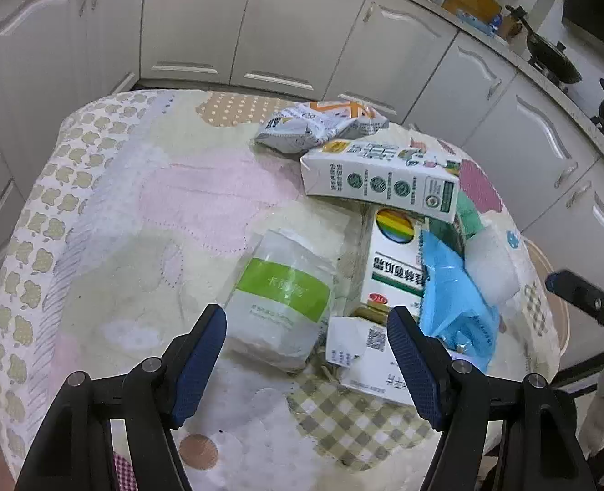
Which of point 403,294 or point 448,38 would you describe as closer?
point 403,294

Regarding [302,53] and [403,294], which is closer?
[403,294]

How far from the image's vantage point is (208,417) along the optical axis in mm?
127

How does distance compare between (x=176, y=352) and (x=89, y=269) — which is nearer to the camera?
(x=176, y=352)

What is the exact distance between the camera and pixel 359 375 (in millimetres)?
143

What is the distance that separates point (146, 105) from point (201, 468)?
12.64 inches

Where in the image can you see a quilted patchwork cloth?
[137,200]

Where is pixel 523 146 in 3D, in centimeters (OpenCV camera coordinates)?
(71.6, -32.0, 65.7)

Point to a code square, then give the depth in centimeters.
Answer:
(377, 338), 15.9 centimeters

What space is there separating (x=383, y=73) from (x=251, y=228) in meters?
1.29

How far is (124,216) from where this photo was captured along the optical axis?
0.17 metres

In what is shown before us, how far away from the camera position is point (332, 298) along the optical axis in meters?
0.17

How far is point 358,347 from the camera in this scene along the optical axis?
5.98 inches

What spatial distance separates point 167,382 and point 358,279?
0.453 feet

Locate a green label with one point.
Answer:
(281, 298)

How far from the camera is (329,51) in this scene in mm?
1019

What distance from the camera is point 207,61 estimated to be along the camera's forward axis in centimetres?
101.2

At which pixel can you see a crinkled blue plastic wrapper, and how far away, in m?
(456, 304), 0.160 m

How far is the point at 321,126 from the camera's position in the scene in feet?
0.74

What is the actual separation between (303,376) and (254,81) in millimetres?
1300

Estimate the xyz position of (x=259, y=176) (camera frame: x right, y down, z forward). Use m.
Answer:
(-0.036, -0.058, 0.231)
